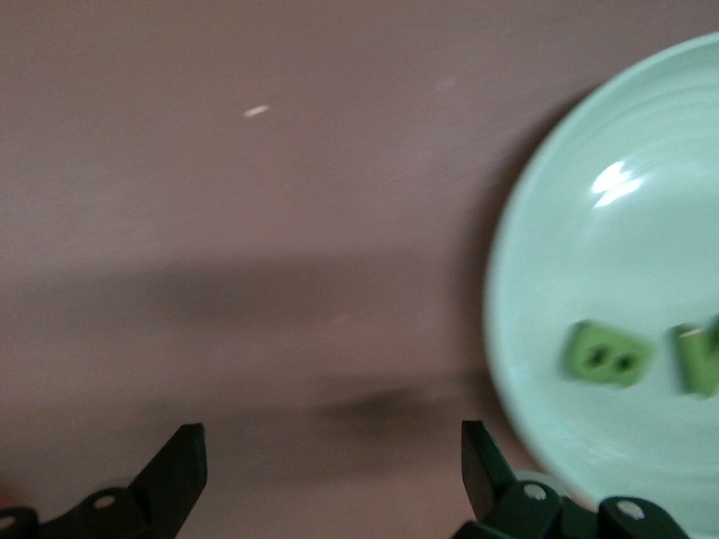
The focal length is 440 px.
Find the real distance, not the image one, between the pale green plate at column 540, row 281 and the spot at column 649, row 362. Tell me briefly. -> Best guess: 61 mm.
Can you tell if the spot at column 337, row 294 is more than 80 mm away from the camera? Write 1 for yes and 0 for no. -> 1
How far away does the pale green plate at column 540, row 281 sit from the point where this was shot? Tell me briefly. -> Close to 183 mm.
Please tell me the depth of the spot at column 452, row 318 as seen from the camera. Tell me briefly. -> 193 mm.
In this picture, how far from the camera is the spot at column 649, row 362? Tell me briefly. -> Roughly 187 mm.
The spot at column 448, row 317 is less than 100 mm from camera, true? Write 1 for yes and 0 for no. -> 0
